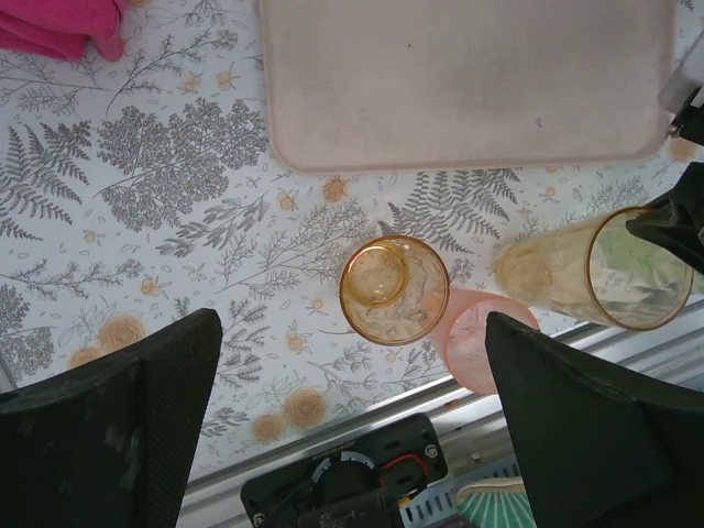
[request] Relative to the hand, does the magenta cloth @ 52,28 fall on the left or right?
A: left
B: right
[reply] A
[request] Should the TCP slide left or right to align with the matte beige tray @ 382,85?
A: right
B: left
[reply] A
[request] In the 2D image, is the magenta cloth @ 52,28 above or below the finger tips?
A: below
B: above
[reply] B
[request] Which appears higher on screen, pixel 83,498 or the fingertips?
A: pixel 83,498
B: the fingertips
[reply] B
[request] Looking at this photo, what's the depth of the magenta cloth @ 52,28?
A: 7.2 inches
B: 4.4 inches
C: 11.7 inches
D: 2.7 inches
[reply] C
